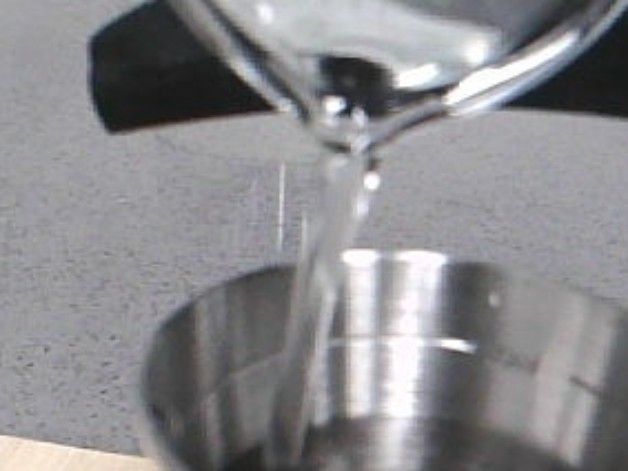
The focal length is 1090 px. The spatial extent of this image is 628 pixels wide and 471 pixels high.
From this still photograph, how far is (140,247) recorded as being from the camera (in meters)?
0.508

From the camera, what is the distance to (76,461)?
339 mm

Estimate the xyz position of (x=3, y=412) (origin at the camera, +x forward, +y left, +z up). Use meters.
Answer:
(0.390, 0.107, -0.061)

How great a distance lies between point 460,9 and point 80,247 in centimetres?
43.6

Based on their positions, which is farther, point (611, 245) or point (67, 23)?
point (67, 23)

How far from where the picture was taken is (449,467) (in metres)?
0.104

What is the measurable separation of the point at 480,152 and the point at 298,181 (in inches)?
4.91

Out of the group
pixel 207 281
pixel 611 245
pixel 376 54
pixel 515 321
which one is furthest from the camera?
pixel 611 245

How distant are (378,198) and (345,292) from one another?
476mm

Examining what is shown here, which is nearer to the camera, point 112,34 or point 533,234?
point 112,34

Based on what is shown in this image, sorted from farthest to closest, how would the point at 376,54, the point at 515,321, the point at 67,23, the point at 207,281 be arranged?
1. the point at 67,23
2. the point at 207,281
3. the point at 515,321
4. the point at 376,54

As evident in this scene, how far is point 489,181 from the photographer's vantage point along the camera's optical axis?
2.014 feet

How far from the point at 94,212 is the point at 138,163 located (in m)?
0.063

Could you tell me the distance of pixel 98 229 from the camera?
0.520 m

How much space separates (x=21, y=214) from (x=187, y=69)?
0.439 metres

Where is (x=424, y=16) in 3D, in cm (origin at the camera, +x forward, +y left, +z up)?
(8.3, -0.8, 1.7)

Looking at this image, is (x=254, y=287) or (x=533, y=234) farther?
(x=533, y=234)

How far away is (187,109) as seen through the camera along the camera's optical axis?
0.355ft

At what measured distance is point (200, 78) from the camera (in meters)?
0.107

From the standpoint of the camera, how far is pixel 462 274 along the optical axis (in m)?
0.104

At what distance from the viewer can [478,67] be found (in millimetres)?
84

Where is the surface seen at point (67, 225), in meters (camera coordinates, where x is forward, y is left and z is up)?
(0.522, 0.114, 0.004)

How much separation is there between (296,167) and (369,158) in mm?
520
